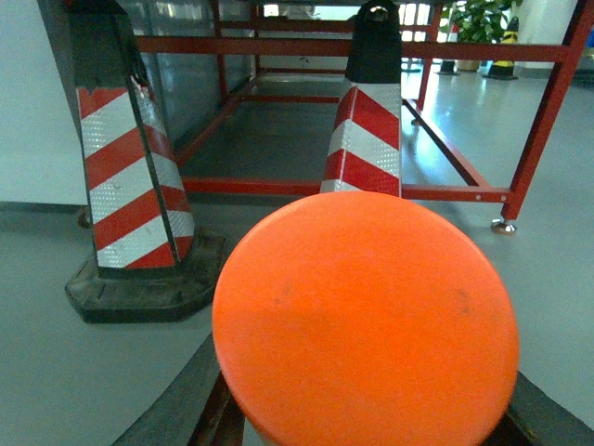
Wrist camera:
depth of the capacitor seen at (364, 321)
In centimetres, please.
6.1
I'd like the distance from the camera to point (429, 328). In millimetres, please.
62
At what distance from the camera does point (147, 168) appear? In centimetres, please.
78.4
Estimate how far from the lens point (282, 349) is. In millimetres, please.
62
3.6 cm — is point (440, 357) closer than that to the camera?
nope
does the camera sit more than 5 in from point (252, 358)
nope
